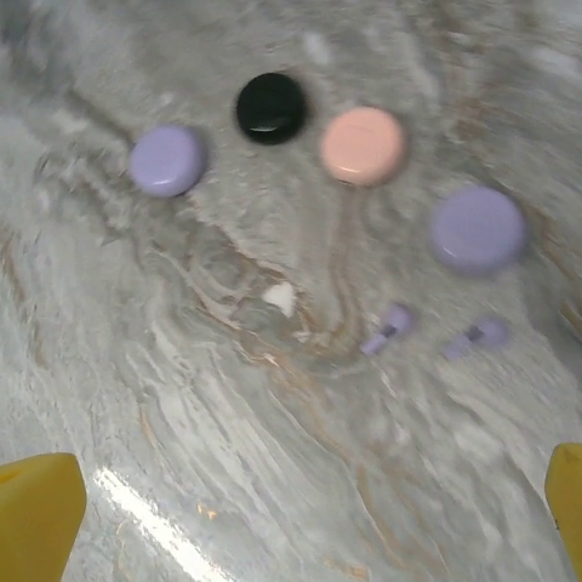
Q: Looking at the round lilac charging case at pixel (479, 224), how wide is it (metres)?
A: The round lilac charging case at pixel (479, 224): about 0.048 metres.
